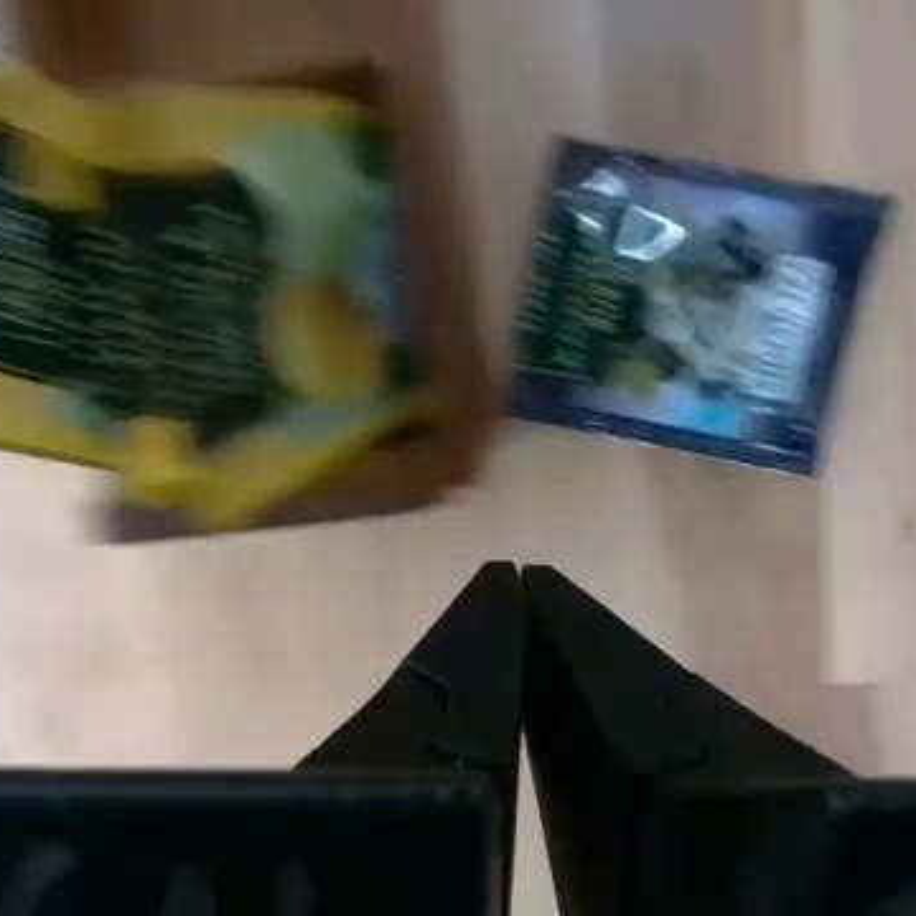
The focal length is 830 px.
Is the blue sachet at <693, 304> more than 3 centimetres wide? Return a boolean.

true

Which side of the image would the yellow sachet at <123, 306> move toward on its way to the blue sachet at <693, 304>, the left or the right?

right

